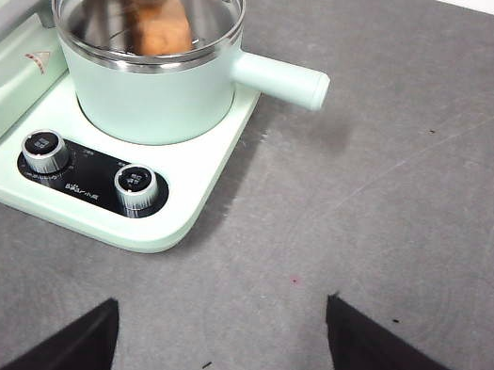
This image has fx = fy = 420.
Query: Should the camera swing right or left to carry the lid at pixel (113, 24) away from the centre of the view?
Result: right
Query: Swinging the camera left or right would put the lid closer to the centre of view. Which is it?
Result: left
